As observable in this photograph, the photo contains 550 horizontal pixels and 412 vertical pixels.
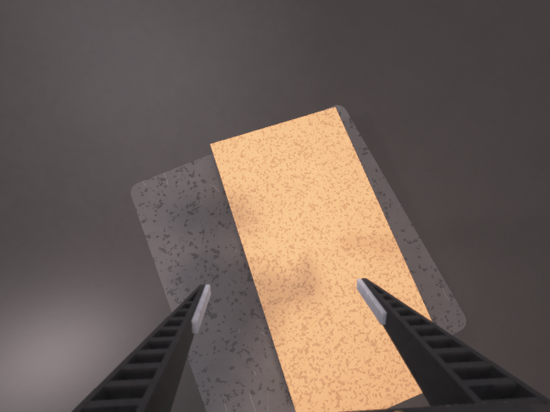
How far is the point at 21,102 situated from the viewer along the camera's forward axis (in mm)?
323

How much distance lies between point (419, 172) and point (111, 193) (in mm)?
343

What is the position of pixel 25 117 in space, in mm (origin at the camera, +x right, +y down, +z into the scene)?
(-286, -102, 318)

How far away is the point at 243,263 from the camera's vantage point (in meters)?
0.286

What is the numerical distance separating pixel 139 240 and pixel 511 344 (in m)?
0.388

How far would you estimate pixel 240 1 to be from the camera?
37.0cm

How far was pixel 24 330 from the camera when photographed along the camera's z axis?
26.4 centimetres

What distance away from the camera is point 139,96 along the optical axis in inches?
12.98

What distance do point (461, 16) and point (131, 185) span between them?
0.476 metres

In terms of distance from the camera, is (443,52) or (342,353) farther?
(443,52)

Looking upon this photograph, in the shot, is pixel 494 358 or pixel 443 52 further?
pixel 443 52

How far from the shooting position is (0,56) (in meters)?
0.337

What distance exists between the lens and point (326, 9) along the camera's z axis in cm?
37.1

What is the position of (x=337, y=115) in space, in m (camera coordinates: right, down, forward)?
(0.061, -0.088, 0.271)

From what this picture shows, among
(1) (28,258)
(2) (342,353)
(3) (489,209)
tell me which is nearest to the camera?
(2) (342,353)

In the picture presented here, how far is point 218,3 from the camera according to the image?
368 millimetres

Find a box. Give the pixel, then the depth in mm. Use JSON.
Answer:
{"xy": [319, 260], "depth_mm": 236}

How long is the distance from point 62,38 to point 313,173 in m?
0.361
